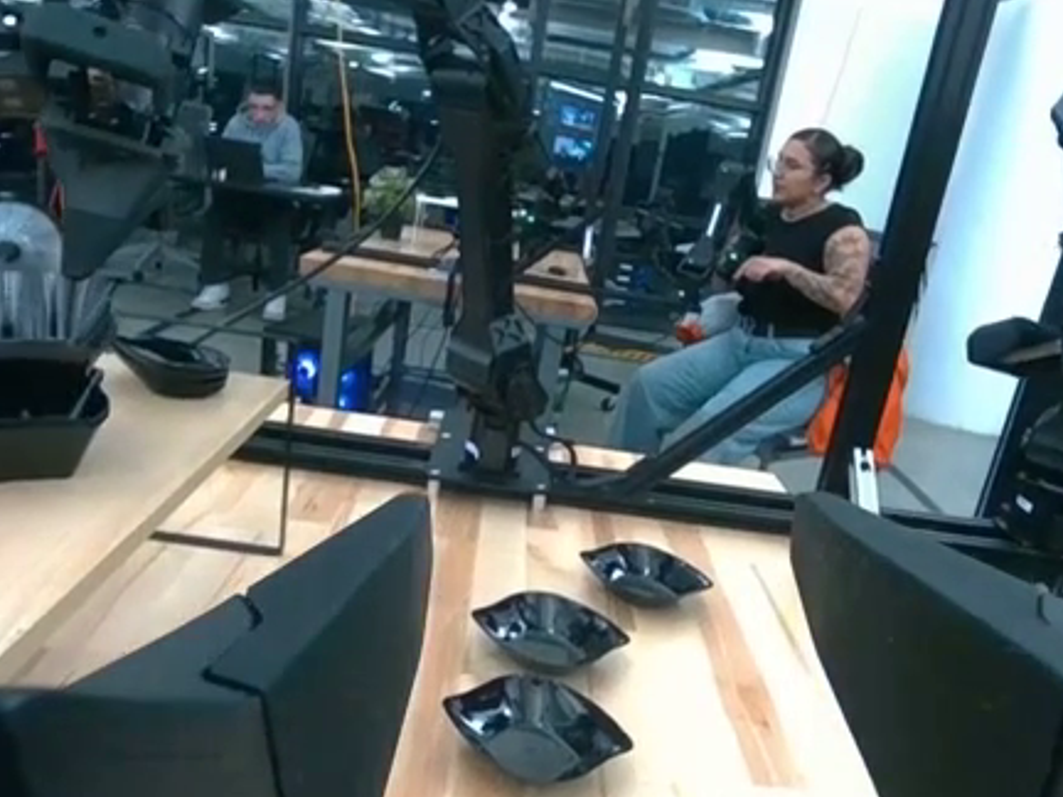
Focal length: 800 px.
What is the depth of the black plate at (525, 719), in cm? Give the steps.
Physical span ≈ 6.3 cm
Edge pixels: (501, 769), (567, 689)
Span in pixels = √((567 − 501)² + (769 − 689)²) = 104 px
Depth = focal length × physical span / span in pixels = 800 × 6.3 / 104 = 48.5 cm
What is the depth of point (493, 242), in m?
0.713
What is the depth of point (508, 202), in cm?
70.3
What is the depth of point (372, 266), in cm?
209.8
